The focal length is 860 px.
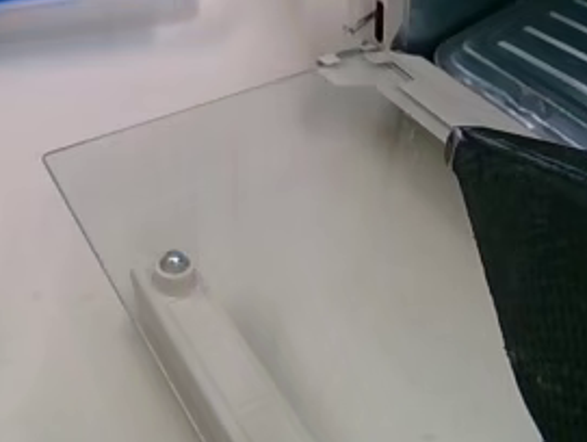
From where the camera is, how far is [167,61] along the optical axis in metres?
0.41

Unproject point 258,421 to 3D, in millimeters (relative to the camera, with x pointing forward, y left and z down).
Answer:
(249, 11, 55)

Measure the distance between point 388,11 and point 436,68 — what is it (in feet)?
0.09

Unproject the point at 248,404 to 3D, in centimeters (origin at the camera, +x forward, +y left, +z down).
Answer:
(25.3, 1.4, 5.2)

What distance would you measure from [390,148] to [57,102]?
0.499 feet

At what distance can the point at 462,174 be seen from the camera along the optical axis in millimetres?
105

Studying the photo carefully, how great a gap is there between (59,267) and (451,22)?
0.19m

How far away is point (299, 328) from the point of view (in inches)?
11.42

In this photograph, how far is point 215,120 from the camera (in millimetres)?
372

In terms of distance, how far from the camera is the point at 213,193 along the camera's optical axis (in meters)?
0.34

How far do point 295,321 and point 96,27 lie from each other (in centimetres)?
21.6

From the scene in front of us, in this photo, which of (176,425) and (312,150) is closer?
(176,425)

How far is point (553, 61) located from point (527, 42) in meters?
0.01

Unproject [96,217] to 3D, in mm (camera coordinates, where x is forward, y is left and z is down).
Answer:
(329, 77, -1)

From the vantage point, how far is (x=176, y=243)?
31.8cm

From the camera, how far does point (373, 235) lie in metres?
0.33

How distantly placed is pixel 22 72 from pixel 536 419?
1.176ft

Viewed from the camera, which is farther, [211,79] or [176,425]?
[211,79]

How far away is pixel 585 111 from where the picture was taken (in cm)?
32.5

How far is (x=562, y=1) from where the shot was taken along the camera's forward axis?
364mm
